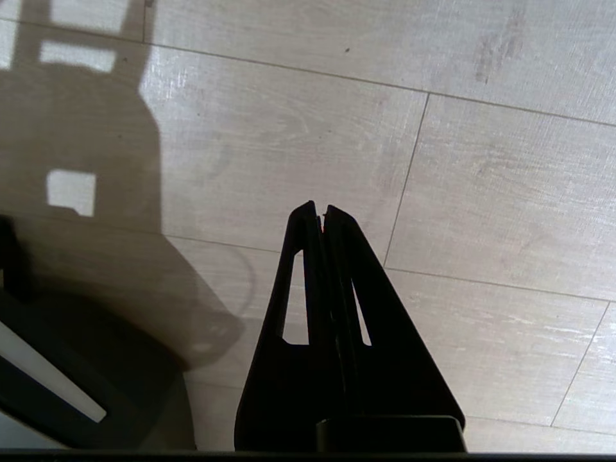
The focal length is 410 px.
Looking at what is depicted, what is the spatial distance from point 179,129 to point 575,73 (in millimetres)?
405

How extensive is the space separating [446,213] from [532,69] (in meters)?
0.165

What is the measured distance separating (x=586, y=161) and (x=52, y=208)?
0.584m

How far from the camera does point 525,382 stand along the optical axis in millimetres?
559

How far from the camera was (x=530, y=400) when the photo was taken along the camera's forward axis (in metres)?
0.571

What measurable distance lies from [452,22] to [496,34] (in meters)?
0.046

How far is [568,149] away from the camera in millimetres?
453

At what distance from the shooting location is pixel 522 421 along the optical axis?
583 millimetres

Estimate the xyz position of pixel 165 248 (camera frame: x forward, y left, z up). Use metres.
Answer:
(0.466, 0.164, -0.020)

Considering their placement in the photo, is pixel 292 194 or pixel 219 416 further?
pixel 219 416

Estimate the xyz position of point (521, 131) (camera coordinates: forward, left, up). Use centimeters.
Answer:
(44.4, -22.3, 10.5)

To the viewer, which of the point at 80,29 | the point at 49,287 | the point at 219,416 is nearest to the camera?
the point at 80,29

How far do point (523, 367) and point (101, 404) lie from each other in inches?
19.78

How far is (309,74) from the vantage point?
0.414m

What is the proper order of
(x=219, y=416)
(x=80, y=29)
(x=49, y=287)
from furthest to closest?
(x=219, y=416)
(x=49, y=287)
(x=80, y=29)

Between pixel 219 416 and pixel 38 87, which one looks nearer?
pixel 38 87

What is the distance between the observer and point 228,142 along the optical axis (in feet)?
1.416

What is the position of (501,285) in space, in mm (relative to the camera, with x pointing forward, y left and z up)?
(505, -230, -65)

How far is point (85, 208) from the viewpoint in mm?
445

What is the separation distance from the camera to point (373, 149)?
442 mm

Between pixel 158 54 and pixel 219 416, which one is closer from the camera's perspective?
pixel 158 54

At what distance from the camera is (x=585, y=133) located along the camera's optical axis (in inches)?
17.63

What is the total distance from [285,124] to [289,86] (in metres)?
0.038
